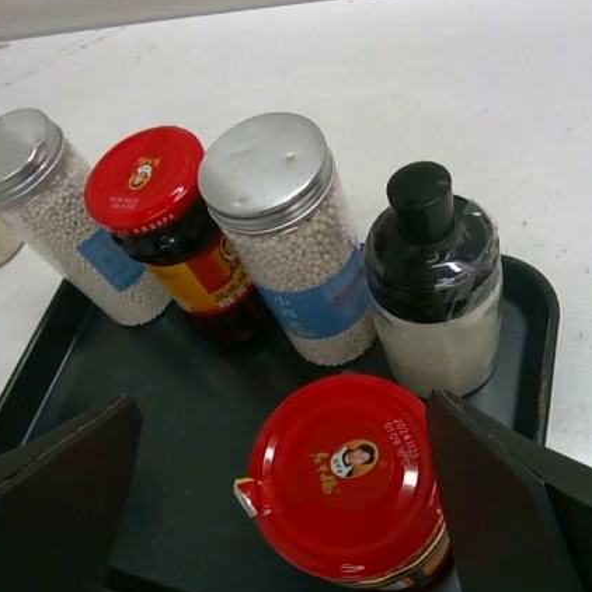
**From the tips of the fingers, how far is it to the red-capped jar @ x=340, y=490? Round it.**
approx. 4 centimetres

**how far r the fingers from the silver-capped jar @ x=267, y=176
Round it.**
approx. 12 centimetres

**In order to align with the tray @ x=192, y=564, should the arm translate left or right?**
left

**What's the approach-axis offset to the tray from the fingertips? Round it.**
approx. 2 centimetres

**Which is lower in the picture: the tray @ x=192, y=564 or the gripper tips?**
the tray @ x=192, y=564

